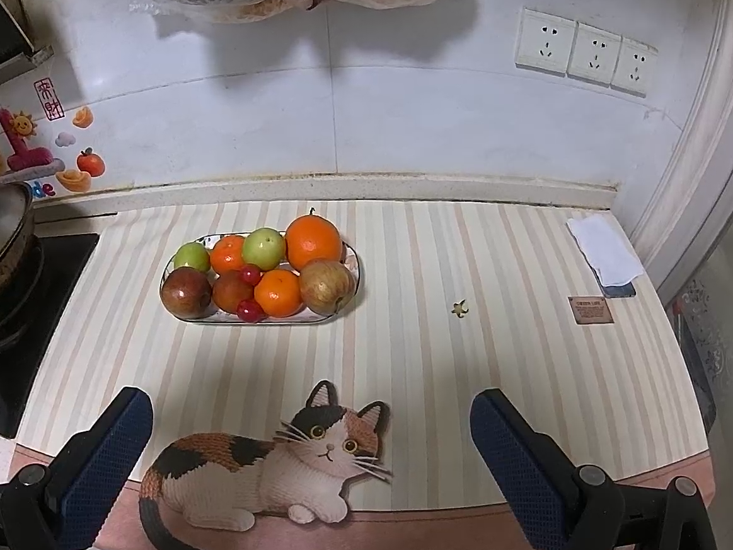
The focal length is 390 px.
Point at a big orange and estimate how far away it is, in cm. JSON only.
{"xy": [313, 243], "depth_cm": 49.1}
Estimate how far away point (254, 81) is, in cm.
50.4
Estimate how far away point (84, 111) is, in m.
0.533
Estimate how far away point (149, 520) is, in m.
0.348
